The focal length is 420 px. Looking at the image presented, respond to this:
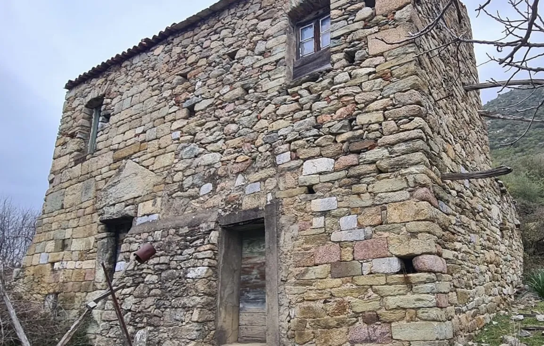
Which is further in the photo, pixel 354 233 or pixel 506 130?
pixel 506 130

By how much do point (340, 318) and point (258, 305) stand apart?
1.26m

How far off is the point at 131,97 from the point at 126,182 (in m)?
1.54

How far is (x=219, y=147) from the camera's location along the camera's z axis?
541cm

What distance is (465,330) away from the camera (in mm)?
3953

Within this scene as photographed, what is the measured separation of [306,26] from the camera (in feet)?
18.0

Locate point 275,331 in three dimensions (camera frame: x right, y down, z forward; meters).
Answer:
(0.04, 1.59, 4.16)

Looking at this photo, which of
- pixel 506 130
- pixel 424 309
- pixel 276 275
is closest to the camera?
pixel 424 309

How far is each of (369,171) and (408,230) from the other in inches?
27.4

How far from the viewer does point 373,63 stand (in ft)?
14.5

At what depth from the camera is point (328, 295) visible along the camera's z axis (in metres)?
3.94

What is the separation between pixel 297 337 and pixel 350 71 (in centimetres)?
281

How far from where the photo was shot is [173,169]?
5766 millimetres

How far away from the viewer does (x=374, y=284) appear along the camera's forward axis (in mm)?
3715

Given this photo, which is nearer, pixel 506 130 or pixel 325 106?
pixel 325 106

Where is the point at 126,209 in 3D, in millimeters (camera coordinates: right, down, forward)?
(-2135, 533, 6105)

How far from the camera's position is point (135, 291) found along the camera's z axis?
535 centimetres

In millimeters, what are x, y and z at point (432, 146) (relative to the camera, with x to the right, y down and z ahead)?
(1588, -260, 4102)

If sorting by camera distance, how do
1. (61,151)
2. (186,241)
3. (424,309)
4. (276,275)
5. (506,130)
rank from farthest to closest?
(506,130)
(61,151)
(186,241)
(276,275)
(424,309)

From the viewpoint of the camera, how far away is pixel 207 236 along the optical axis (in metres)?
4.99

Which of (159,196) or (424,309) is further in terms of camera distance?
(159,196)

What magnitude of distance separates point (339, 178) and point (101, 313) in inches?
154

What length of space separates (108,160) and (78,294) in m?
2.12
